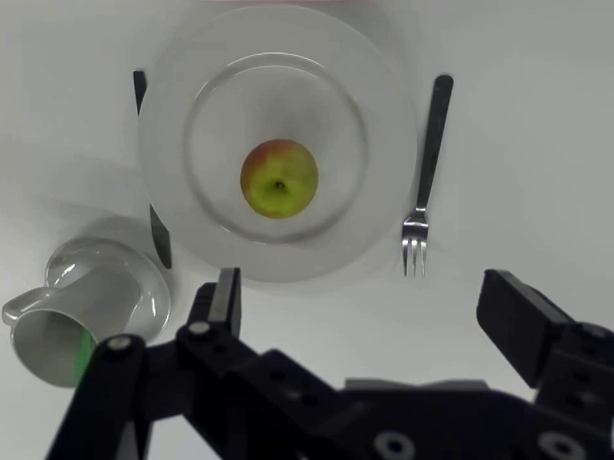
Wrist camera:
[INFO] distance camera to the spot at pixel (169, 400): 0.107 metres
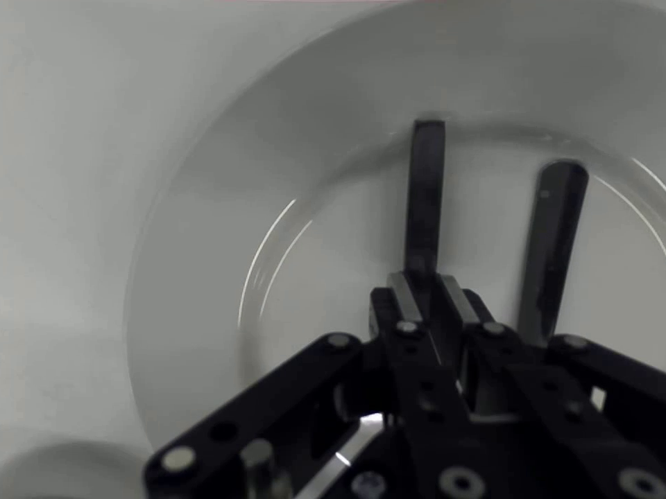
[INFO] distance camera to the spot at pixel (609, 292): 0.185 metres
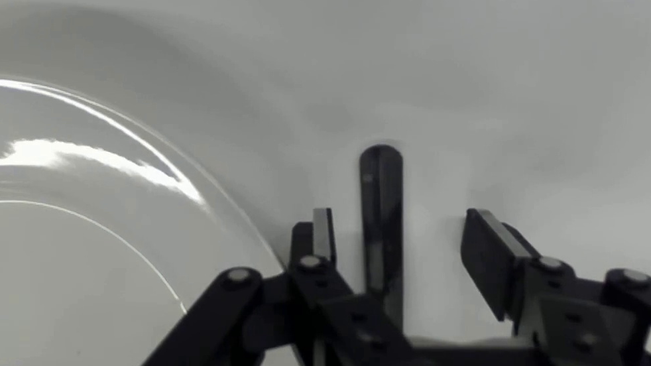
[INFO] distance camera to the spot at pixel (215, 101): 0.174 metres
